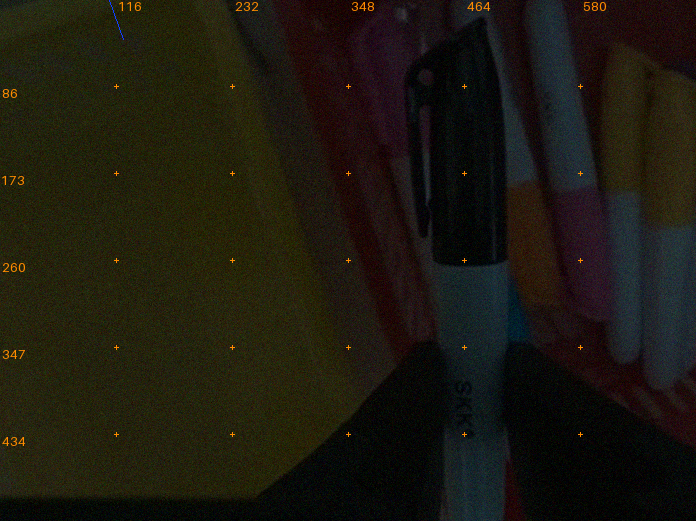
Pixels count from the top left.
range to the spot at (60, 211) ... 0.168 m
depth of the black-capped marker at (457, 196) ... 0.091 m
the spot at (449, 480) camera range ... 0.101 m
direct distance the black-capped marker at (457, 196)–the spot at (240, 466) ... 0.127 m
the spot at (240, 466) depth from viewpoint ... 0.186 m
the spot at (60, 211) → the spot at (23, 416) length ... 0.060 m
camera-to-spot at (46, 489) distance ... 0.187 m
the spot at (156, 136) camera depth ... 0.163 m
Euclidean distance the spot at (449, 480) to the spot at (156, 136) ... 0.113 m
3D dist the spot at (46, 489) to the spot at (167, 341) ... 0.057 m
